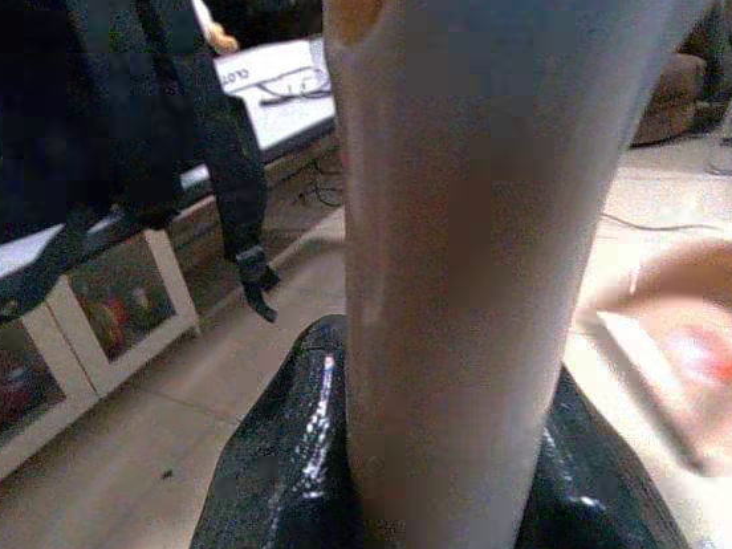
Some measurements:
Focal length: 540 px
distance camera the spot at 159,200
Roughly 18.3 in.
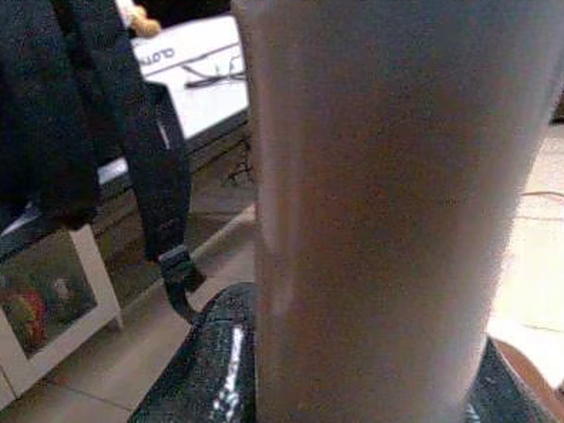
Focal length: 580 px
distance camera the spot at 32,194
Roughly 19.0 in.
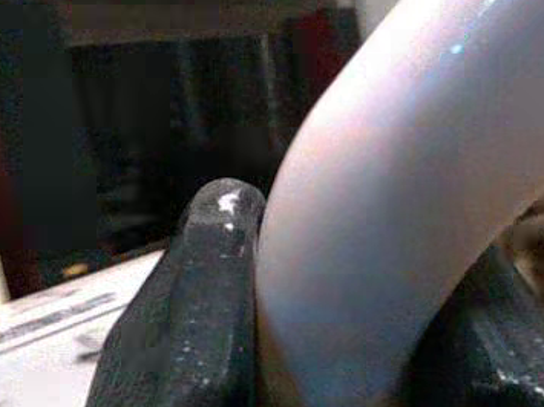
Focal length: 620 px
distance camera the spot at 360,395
Roughly 2.6 in.
